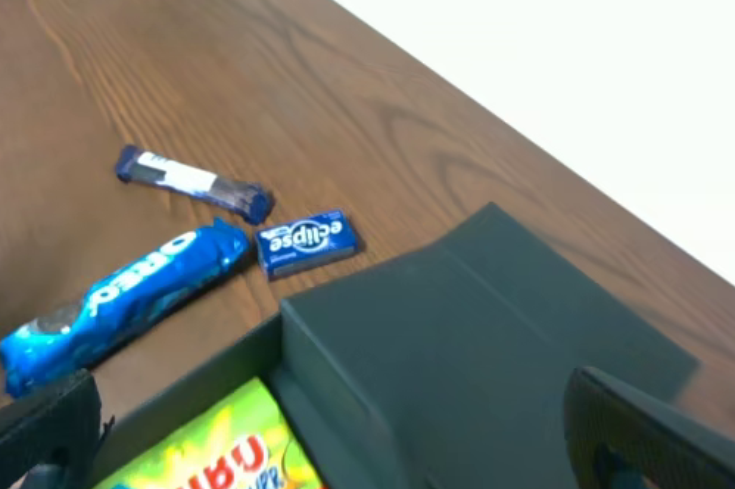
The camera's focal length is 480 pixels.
Q1. Estimate the blue wrapper at x=71, y=336's real width, not how big it looks in the image.
A1. Approximately 4.6 centimeters.

Q2. distance from camera to the blue wrapper at x=71, y=336?
A2. Approximately 30.7 centimeters.

